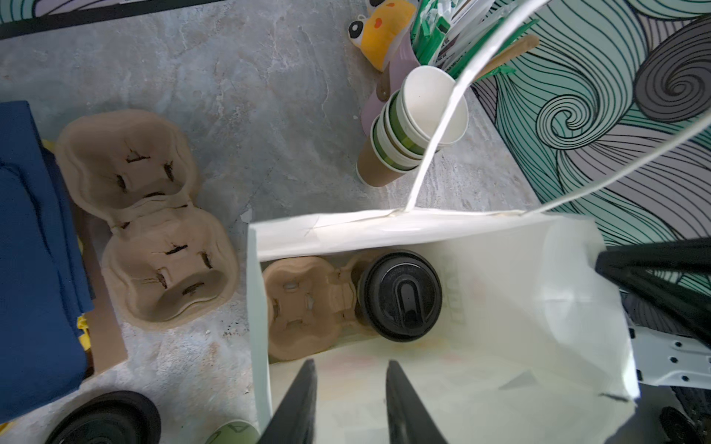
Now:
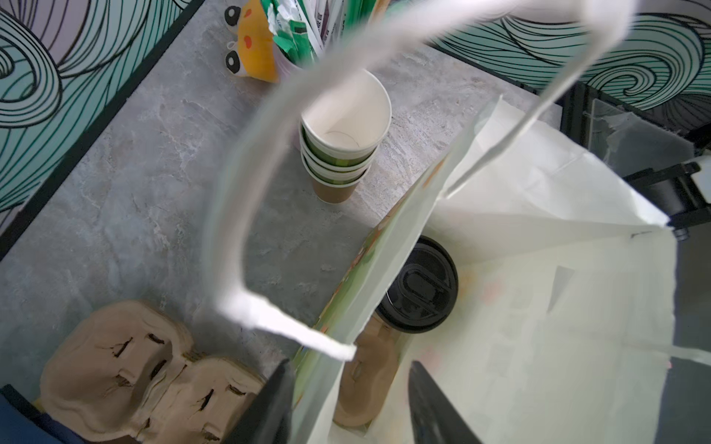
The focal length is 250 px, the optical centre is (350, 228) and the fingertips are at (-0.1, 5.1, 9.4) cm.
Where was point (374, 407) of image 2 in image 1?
[293, 353]
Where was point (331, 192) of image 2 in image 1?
[373, 168]
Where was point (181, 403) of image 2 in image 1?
[161, 232]
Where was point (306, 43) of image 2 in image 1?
[438, 42]
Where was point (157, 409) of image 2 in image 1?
[142, 219]
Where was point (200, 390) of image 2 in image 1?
[180, 235]
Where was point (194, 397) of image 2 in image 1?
[172, 236]
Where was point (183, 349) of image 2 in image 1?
[192, 191]
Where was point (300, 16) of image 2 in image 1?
[449, 19]
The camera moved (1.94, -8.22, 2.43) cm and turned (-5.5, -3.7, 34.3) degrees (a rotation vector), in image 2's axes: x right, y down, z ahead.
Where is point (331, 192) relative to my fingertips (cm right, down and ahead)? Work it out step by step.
Same point in image 1: (373, 168)
Lens distortion: small
With the camera's turn undone = (373, 168) rotated by (5.5, 3.7, -34.3) degrees = (343, 136)
Parallax in y = 136 - 192 = -56 px
Pixels from centre = 136 - 228 = -92 px
Depth = (focal length × move down - pixels from centre × move ahead) / parallax = (250 × (-8.22) - (-92) × 2.43) / (-56) = (-2055 - (-223.56)) / (-56) = -1831.44 / (-56) = 32.7 cm
Right of the camera ≈ -2.5 cm
Down from the camera ≈ -4.3 cm
Offset = (right, down, depth) - fingertips = (-2.5, -4.3, 32.7) - (-0.1, 5.1, 9.4) = (-2.4, -9.4, 23.3) cm
Is that point where the fingertips would close? no
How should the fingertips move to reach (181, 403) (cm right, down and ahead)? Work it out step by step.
Same point in image 1: (161, 232)
Lens distortion: small, but non-square pixels can throw off triangulation
Depth ≈ 25.3 cm
Right of the camera ≈ -17.2 cm
Down from the camera ≈ 16.7 cm
Offset = (right, down, depth) - fingertips = (-17.2, 16.7, 25.3) - (-0.1, 5.1, 9.4) = (-17.1, 11.6, 15.9) cm
Is that point where the fingertips would close? no
